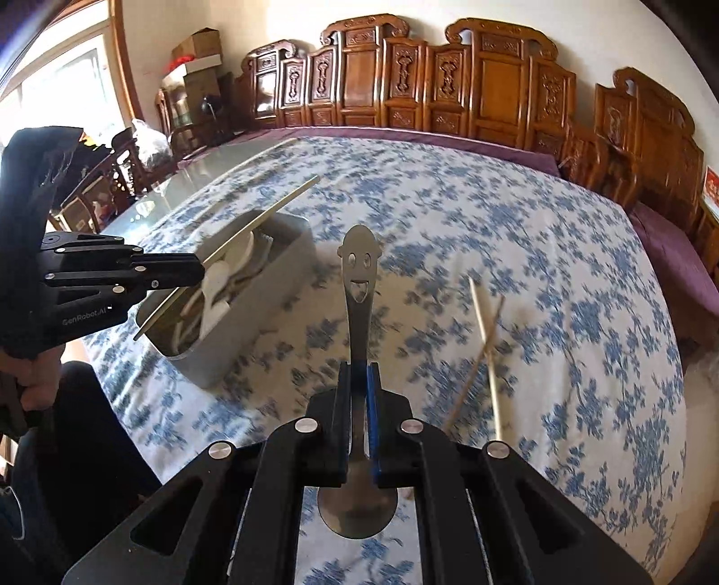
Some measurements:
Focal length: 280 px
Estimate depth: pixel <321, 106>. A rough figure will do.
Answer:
~129 cm.
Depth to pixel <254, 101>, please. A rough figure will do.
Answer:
~146 cm.
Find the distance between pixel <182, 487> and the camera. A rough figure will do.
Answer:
~5 cm.
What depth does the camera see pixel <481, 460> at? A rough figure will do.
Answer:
~6 cm.
